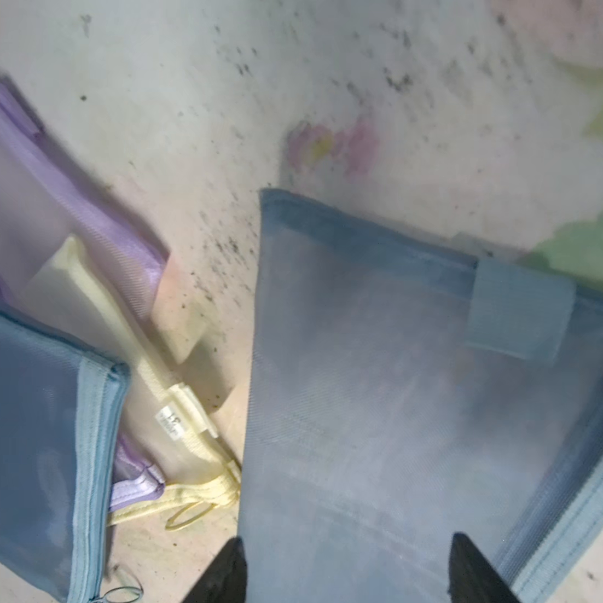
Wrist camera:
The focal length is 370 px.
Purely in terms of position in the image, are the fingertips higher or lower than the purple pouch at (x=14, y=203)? Lower
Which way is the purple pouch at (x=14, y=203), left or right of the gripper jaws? Left
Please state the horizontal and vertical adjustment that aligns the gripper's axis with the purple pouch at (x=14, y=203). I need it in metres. 0.145 m left; 0.065 m up
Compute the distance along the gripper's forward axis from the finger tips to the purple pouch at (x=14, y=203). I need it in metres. ~0.107 m
